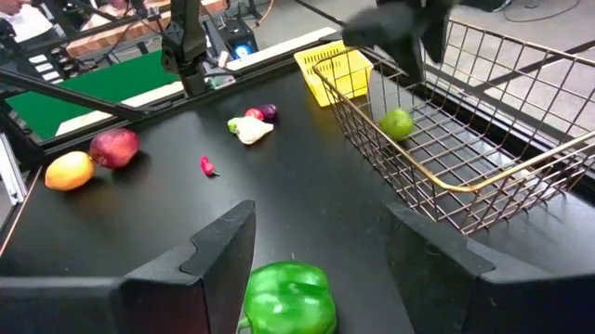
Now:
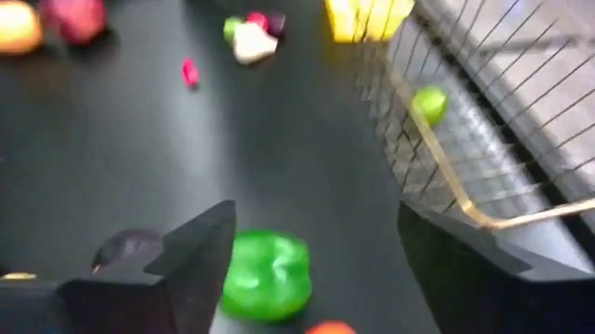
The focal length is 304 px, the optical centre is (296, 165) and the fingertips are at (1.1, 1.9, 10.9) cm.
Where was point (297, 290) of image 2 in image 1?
[322, 311]
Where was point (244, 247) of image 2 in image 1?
[270, 279]
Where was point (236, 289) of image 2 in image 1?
[268, 316]
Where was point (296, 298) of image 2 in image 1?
[323, 318]
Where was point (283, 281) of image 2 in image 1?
[307, 303]
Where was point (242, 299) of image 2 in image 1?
[274, 326]
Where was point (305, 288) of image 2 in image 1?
[328, 307]
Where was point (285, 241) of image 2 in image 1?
[304, 268]
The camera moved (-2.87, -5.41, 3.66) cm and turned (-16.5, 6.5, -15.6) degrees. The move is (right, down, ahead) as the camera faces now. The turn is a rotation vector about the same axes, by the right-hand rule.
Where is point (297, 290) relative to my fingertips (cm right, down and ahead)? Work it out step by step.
In image 1: (322, 311)
Lens distortion: small
Without the rotation = (322, 311) rotated by (16.5, -6.5, 15.6) degrees = (261, 212)
Disparity in y = 212 − 290 = -78 px
Pixels from centre = 212 − 165 = 47 px
Depth = (focal length × move down − pixels from centre × move ahead) ÷ disparity = (304 × (-5.41) − 47 × 3.66) ÷ (-78) = (-1644.64 − 172.02) ÷ (-78) = -1816.66 ÷ (-78) = 23.3 cm
Right of the camera = (x − centre x) × depth ÷ focal length = (297 − 296) × 23.3 ÷ 304 = 0.1 cm
Down from the camera = (y − centre y) × depth ÷ focal length = (290 − 165) × 23.3 ÷ 304 = 9.6 cm
From the fingertips = (right, down, depth) − fingertips = (0.1, 9.6, 23.3) − (1.1, 1.9, 10.9) = (-1.0, 7.7, 12.4) cm
Between the fingers? no
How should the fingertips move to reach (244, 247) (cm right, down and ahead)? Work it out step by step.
In image 1: (270, 279)
Lens distortion: small
Without the rotation = (270, 279) rotated by (16.5, -6.5, 15.6) degrees = (220, 174)
Disparity in y = 174 − 247 = -73 px
Pixels from centre = 174 − 165 = 9 px
Depth = (focal length × move down − pixels from centre × move ahead) ÷ disparity = (304 × (-5.41) − 9 × 3.66) ÷ (-73) = (-1644.64 − 32.94) ÷ (-73) = -1677.58 ÷ (-73) = 23.0 cm
Right of the camera = (x − centre x) × depth ÷ focal length = (244 − 296) × 23.0 ÷ 304 = -3.9 cm
Down from the camera = (y − centre y) × depth ÷ focal length = (247 − 165) × 23.0 ÷ 304 = 6.2 cm
From the fingertips = (right, down, depth) − fingertips = (-3.9, 6.2, 23.0) − (1.1, 1.9, 10.9) = (-5.0, 4.3, 12.1) cm
Between the fingers? no
